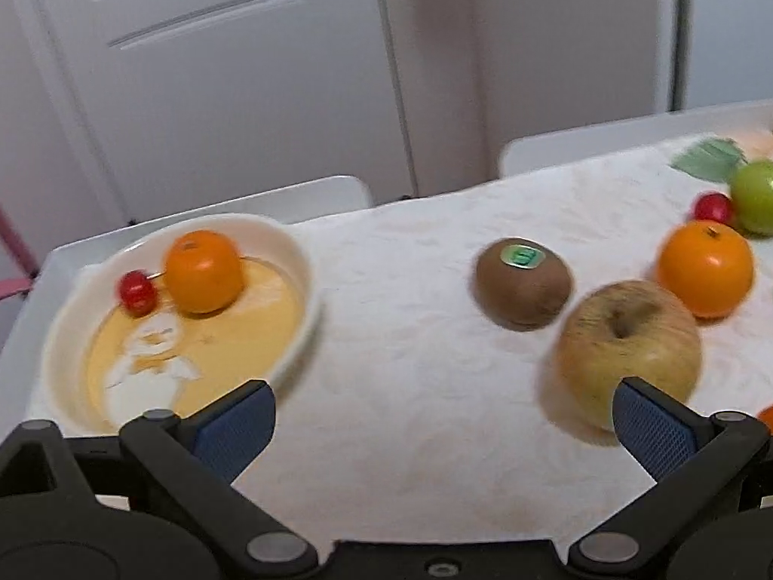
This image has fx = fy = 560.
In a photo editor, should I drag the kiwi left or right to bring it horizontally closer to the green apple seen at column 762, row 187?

right

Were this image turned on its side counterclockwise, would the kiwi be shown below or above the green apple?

below

